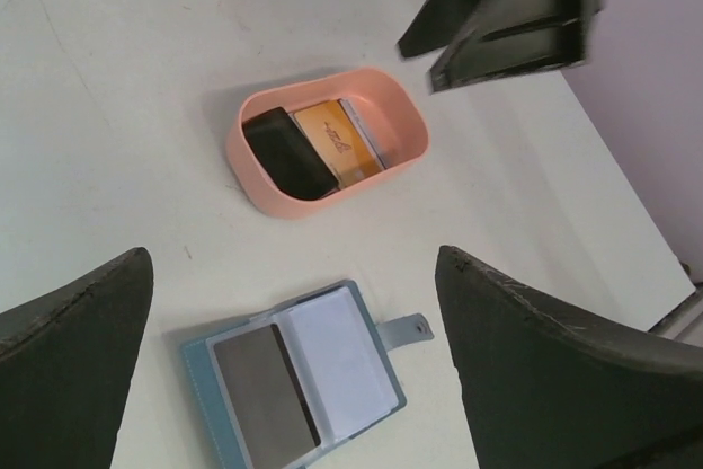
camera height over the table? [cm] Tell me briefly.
The lens's height over the table is 33.0 centimetres.
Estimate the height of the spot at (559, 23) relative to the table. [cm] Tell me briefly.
The spot at (559, 23) is 22.2 centimetres above the table.
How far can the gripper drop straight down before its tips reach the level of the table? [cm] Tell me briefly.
To bring its tips level with the table, the hand must descend 20.1 centimetres.
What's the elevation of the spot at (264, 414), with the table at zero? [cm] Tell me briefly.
Measured up from the table, the spot at (264, 414) is at 1.6 centimetres.
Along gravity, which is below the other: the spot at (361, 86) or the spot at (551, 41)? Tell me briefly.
The one that's lower is the spot at (361, 86).
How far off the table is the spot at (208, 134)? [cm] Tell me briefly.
The spot at (208, 134) is 0.0 centimetres above the table.
